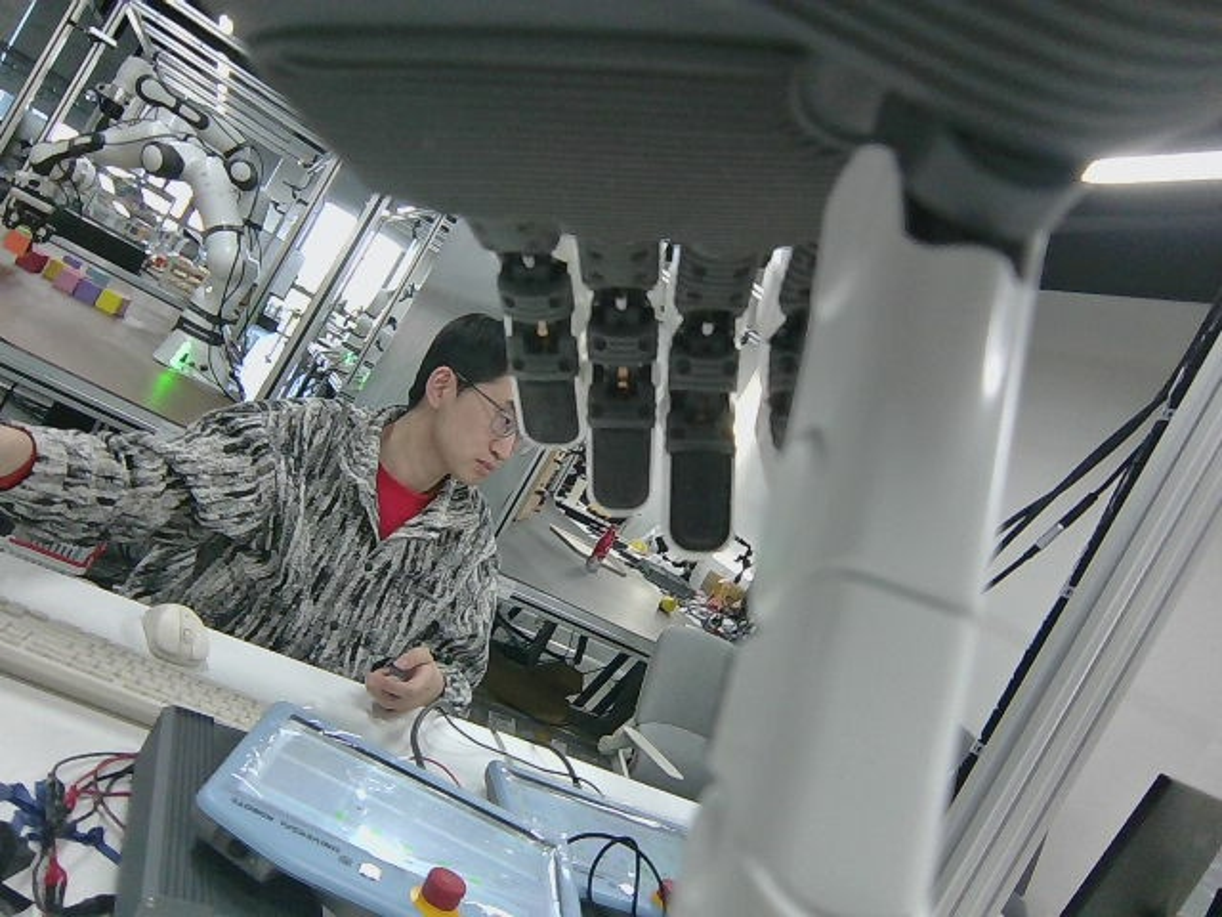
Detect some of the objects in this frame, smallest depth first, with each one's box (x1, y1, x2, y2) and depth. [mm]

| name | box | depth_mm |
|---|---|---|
| white keyboard | [0, 598, 265, 730] | 794 |
| white computer mouse | [143, 604, 208, 665] | 957 |

